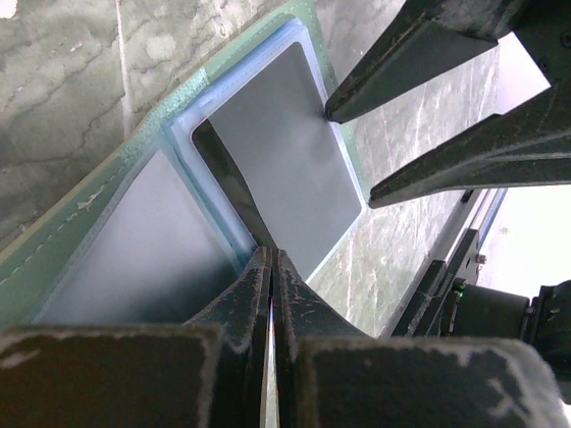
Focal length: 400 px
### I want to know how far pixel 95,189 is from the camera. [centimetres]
9.9 cm

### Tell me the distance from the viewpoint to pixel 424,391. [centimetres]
3.1 cm

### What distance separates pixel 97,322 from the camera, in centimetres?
9.9 cm

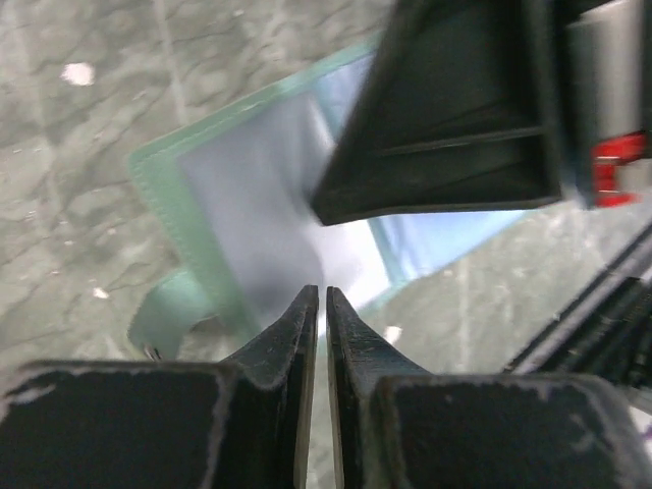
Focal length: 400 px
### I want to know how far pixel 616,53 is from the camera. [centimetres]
7.5 cm

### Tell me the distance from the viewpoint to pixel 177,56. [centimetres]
13.0 cm

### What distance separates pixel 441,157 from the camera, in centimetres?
11.9 cm

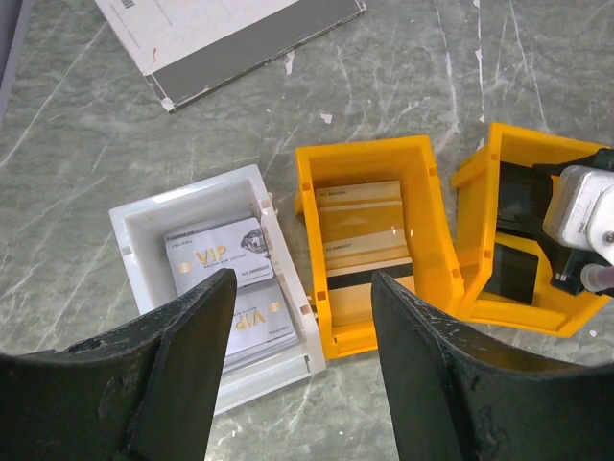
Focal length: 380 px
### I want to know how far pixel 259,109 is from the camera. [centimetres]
40.0 cm

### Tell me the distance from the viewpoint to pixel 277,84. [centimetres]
40.8 cm

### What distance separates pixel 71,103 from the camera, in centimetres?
37.9 cm

